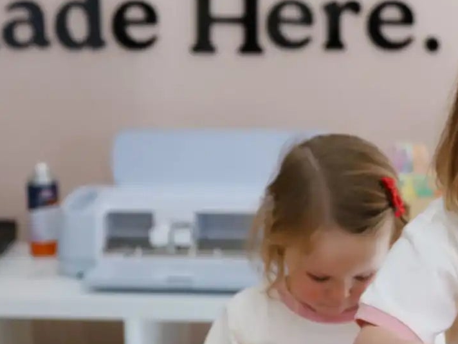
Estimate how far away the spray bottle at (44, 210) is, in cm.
251.8
